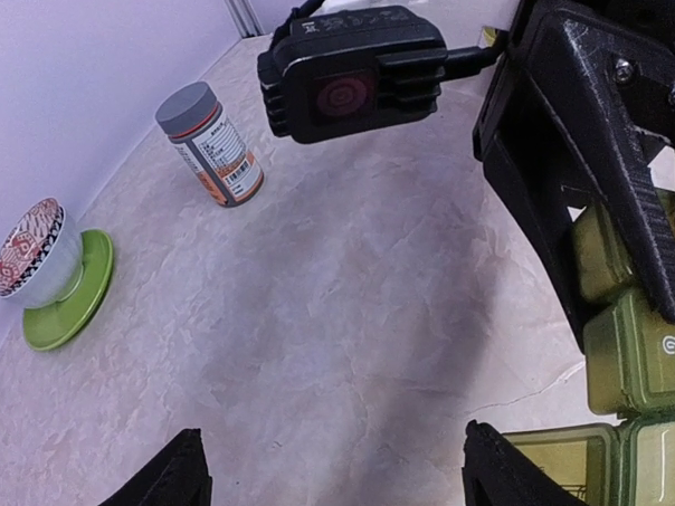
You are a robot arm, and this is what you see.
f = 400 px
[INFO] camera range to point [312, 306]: 0.27 meters
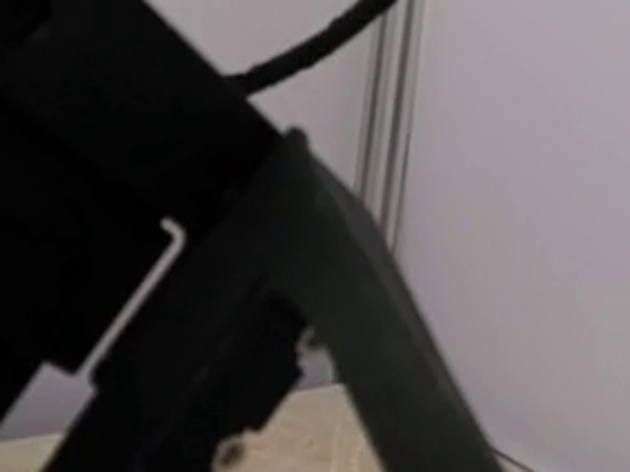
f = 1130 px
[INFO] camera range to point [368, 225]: 0.16 meters
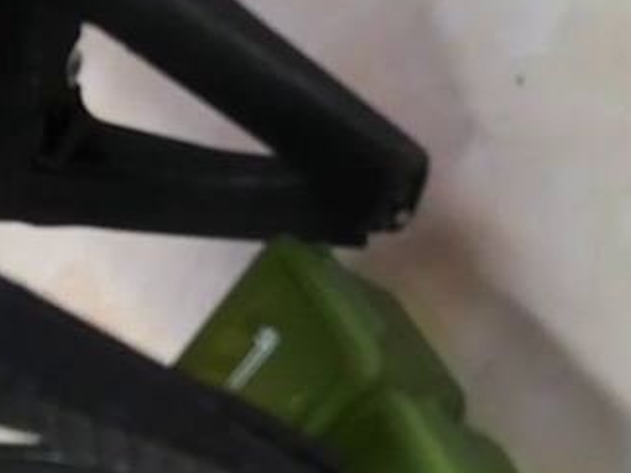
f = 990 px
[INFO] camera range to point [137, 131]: 0.16 meters
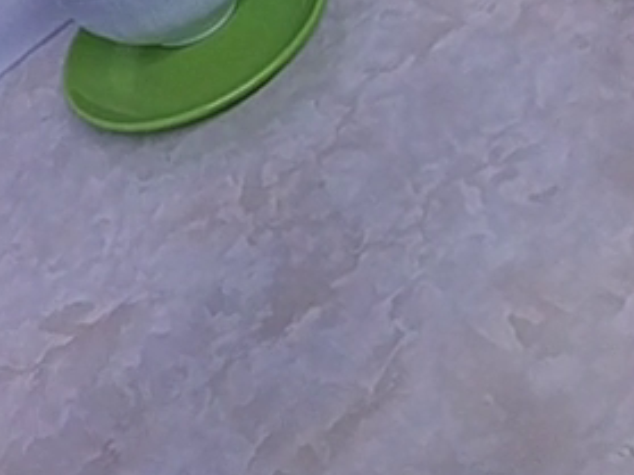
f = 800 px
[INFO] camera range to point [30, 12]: 0.49 meters
